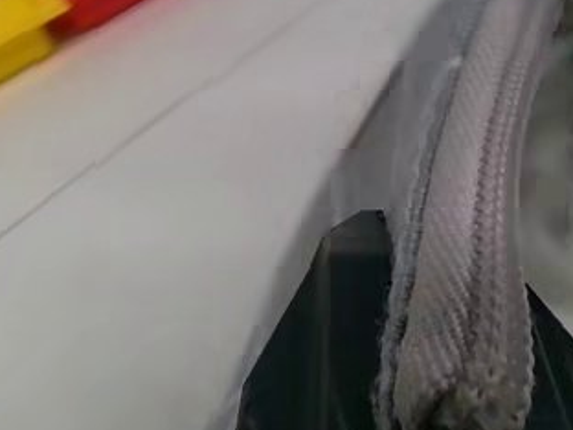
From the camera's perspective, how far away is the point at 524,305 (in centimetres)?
6.3

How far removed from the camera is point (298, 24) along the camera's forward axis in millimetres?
367

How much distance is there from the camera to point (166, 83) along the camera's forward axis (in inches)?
14.19

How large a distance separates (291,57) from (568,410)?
291 millimetres

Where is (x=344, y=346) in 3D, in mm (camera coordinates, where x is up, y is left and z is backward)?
(-12, -5, -65)

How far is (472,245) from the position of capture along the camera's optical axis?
63 millimetres

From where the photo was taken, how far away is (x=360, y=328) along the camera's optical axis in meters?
0.067

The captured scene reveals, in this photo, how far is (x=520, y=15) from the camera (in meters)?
0.082

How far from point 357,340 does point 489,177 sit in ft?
0.064

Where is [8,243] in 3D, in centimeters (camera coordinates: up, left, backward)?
(-1.0, 10.4, -28.0)

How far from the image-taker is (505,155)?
68 millimetres

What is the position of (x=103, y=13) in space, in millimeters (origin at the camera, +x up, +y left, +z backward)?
(129, 116, -464)

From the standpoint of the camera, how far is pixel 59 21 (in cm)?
44.7

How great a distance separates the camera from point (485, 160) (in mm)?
67

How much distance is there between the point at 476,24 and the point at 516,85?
0.042 feet

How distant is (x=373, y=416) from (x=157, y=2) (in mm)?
453
